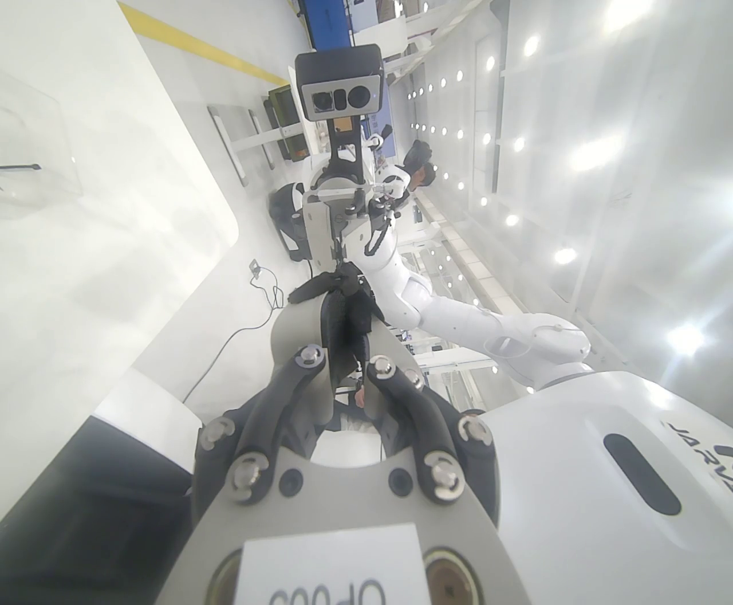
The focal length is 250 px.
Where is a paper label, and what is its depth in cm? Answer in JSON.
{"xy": [326, 564], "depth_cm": 4.6}
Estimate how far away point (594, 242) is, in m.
3.733
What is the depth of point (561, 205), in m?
4.108
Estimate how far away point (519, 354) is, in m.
0.487
